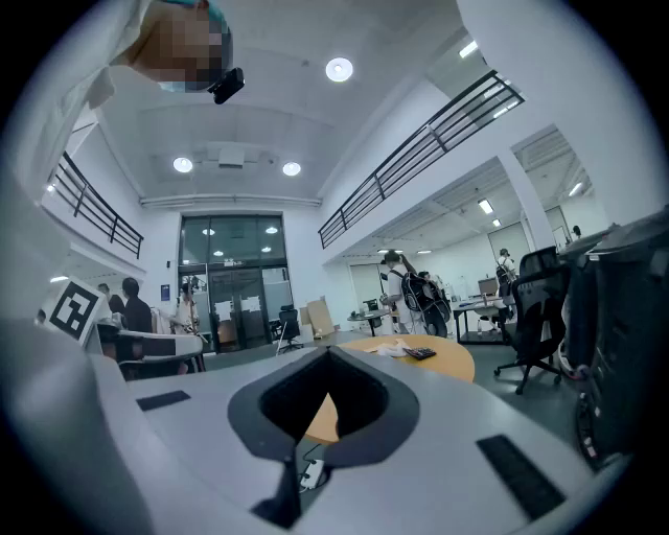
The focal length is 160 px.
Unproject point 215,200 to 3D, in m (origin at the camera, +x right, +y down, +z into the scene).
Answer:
(-3.413, -1.932, 3.729)

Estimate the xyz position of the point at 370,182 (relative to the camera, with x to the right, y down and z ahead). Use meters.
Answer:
(0.806, -1.891, 3.232)

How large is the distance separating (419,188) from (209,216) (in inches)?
216.36

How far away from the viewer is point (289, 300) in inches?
180.85

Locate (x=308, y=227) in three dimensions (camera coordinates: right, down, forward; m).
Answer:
(-0.868, -1.356, 5.247)

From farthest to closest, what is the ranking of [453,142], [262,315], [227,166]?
[262,315]
[227,166]
[453,142]

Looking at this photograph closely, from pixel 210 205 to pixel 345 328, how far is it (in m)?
5.610

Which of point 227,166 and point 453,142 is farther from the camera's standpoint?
point 227,166

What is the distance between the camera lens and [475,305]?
1746 millimetres

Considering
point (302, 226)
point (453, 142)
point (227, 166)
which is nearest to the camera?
point (453, 142)

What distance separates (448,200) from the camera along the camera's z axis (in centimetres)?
249.5

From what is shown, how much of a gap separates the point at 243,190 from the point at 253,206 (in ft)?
1.906

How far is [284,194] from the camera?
485.9cm

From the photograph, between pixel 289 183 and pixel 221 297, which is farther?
pixel 289 183

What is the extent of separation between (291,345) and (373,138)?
5092 millimetres

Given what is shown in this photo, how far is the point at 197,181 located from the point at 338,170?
4.007 metres

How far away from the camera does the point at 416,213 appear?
2.914m

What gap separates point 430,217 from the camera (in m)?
3.133

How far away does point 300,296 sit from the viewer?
4.622 meters

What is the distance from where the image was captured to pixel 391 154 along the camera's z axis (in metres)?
2.579

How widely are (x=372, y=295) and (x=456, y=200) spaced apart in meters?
4.053

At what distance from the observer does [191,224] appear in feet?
12.152

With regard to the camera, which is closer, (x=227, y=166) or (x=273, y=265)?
(x=227, y=166)
